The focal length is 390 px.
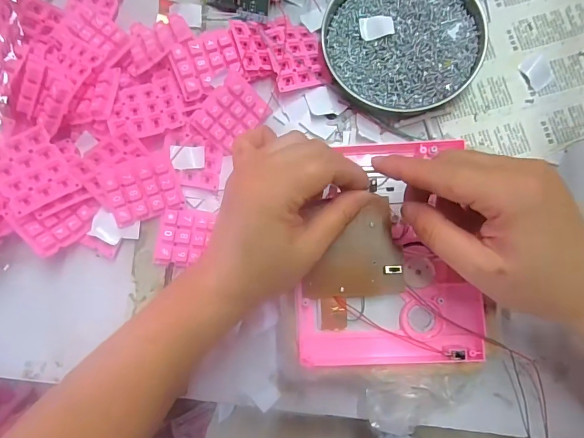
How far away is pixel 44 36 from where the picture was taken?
1.108 ft

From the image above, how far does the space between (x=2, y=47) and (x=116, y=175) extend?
0.13 meters

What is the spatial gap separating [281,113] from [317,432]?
0.31 metres

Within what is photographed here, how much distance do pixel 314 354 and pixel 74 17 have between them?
0.35 m

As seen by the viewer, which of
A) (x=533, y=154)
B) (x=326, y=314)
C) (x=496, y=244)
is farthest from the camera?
(x=533, y=154)

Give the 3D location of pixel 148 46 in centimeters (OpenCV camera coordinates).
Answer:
(-12.5, -15.0, 33.7)

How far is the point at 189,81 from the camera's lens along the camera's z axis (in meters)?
0.33

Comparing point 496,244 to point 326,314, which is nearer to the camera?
point 496,244

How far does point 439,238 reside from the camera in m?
0.22

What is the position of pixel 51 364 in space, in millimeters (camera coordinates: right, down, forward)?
(-205, 124, 329)

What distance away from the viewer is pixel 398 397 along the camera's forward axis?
11.13 inches

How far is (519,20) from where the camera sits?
1.147 feet

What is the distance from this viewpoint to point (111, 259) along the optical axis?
1.090 ft

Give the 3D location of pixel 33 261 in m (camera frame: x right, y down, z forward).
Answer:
(-0.228, 0.037, 0.341)

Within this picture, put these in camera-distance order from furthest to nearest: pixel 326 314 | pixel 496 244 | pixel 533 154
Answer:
pixel 533 154
pixel 326 314
pixel 496 244

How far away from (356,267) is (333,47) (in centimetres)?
19.8

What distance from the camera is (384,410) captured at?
0.28 metres

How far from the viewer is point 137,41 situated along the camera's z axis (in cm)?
34.4

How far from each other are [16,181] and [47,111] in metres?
0.06

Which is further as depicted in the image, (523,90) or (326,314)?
(523,90)

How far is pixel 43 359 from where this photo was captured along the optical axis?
1.085 ft

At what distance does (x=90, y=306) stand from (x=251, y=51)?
0.26m

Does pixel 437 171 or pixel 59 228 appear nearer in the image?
pixel 437 171
